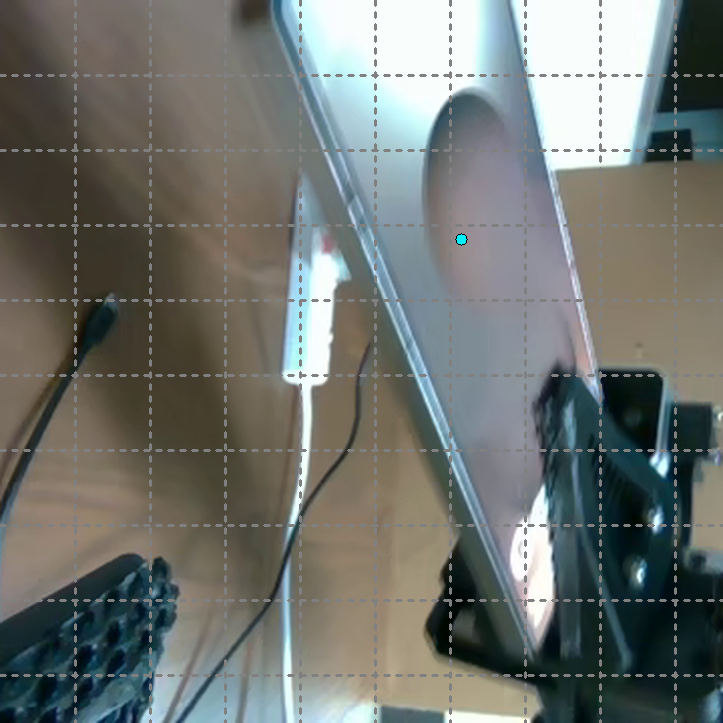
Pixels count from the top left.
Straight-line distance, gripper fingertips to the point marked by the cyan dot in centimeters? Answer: 7.3 cm.
